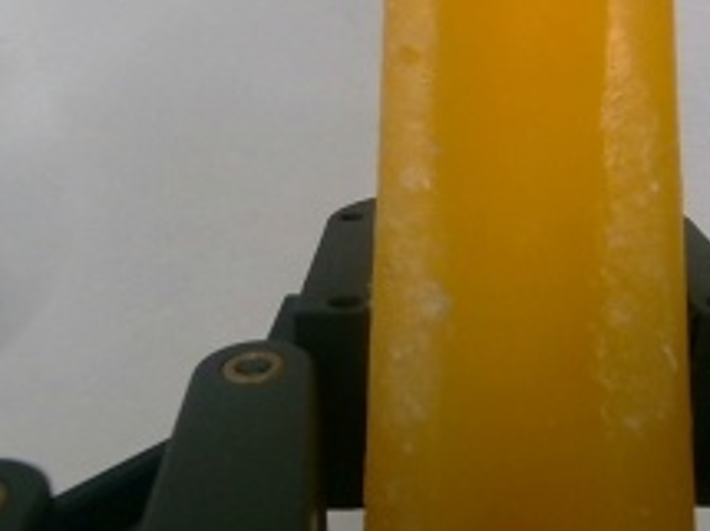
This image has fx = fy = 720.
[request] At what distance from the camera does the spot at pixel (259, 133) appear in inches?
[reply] 7.5 inches
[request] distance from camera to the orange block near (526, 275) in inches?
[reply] 2.7 inches
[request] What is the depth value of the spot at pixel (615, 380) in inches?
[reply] 2.6 inches
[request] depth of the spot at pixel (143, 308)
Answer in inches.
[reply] 7.3 inches
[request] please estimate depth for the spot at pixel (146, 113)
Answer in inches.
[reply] 7.6 inches
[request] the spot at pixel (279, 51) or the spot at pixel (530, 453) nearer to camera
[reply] The spot at pixel (530, 453)
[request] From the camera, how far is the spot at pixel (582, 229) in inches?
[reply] 2.7 inches
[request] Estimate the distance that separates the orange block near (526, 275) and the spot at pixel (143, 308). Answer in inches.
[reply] 5.3 inches
